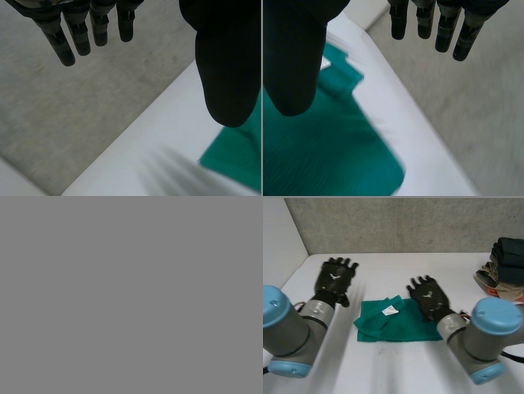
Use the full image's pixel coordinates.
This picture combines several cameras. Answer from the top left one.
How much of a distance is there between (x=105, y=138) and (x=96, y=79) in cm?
24.8

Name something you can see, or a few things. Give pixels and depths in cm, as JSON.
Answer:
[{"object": "grey wall", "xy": [61, 115], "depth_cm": 62.4}]

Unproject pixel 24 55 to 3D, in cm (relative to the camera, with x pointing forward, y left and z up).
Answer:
(58.4, 39.1, 16.1)

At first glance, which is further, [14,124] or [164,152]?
[14,124]

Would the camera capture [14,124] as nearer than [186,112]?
No

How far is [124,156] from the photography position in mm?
489

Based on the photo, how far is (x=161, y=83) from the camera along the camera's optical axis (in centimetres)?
73.0

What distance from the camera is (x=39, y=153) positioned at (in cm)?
60.8

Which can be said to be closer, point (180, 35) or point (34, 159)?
point (34, 159)

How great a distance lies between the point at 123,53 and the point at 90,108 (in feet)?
0.88

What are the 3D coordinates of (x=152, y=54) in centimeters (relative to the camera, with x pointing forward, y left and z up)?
(71.4, -9.7, 20.0)

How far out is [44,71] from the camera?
60.3 centimetres

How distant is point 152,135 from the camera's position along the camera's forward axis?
0.47m

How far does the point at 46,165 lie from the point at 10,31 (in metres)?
0.51

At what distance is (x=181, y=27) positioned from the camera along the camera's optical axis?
746mm

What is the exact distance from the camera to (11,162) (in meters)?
0.58

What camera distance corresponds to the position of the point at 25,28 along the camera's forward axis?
0.58m

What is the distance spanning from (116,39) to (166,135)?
455 millimetres
